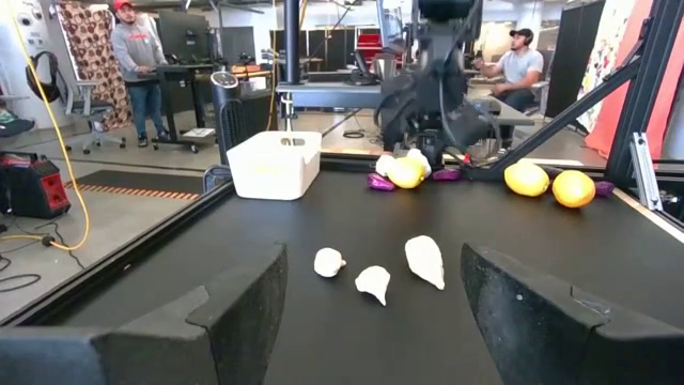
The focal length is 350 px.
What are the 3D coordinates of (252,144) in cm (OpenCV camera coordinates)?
(-19.4, -10.7, 72.9)

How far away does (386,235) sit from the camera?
1.625ft

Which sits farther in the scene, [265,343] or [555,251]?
[555,251]

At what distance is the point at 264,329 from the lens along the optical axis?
3.30 inches

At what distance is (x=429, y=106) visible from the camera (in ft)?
1.494

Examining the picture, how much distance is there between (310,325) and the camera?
0.331m

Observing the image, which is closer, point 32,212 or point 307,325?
point 307,325

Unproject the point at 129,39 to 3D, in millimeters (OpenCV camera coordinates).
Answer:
(-2149, -1564, 3421)

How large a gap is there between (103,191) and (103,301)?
3039 millimetres

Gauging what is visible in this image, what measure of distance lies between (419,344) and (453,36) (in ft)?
1.143

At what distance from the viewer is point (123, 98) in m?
4.929

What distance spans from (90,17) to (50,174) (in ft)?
10.514

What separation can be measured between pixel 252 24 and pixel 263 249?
466.3 cm

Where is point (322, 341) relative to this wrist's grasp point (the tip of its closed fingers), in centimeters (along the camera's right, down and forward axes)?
(-3.1, 11.3, 20.2)

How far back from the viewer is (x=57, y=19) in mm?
3853

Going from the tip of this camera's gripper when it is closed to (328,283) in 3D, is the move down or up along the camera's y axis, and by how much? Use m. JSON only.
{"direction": "down", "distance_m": 0.081}

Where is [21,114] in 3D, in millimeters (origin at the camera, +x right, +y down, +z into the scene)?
(-3382, -845, 3588)

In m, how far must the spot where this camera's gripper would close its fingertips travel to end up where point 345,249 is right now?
0.356

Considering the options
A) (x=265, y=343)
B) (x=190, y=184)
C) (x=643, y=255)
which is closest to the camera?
(x=265, y=343)

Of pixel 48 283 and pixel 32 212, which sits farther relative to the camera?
pixel 32 212

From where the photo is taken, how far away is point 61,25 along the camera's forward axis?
387.7cm

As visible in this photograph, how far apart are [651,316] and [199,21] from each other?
13.791 feet

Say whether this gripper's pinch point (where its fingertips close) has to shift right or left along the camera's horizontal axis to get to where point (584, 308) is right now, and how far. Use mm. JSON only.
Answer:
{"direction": "right", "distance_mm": 35}

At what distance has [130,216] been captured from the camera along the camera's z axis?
95.24 inches

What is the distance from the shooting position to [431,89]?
0.431 meters

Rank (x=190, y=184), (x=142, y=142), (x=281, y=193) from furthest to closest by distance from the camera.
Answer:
(x=142, y=142) > (x=190, y=184) > (x=281, y=193)

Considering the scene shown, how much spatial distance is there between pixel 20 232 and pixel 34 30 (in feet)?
9.046
